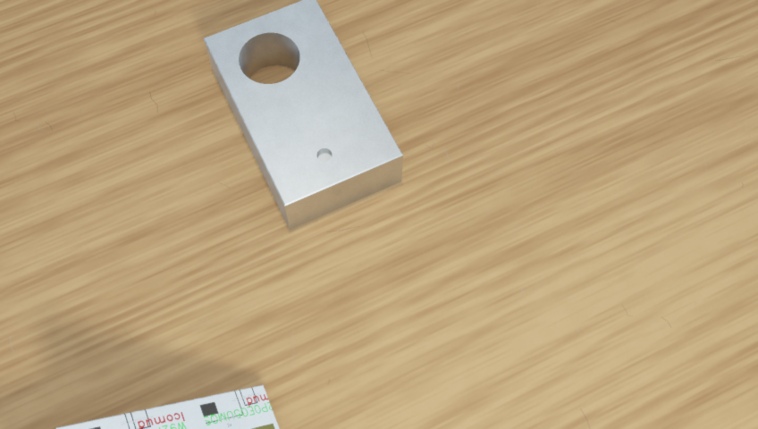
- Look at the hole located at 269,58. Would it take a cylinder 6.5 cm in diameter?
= no
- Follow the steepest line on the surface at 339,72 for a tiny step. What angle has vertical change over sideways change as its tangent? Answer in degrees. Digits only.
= 0
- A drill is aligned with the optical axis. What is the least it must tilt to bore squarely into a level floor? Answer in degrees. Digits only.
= 24
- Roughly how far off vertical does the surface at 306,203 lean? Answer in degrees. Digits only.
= 0
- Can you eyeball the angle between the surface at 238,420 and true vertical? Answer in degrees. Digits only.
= 55
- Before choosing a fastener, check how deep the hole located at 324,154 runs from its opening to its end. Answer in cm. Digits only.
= 0.5
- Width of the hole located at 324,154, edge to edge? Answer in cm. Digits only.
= 0.7
